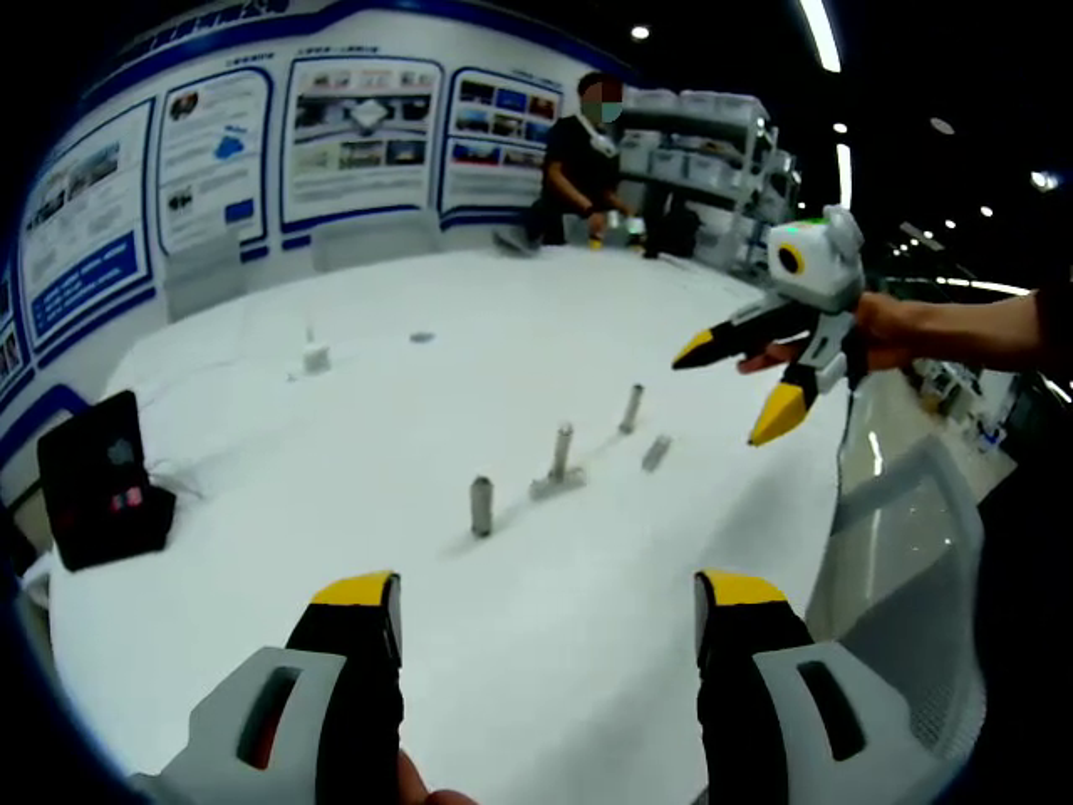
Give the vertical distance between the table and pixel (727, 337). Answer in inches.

5.7

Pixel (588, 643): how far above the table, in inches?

0.0

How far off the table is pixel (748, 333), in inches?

6.1

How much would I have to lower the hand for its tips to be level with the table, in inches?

4.8

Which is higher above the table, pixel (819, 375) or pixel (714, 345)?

pixel (819, 375)

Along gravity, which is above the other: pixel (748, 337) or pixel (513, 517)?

pixel (748, 337)

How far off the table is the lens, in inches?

9.3

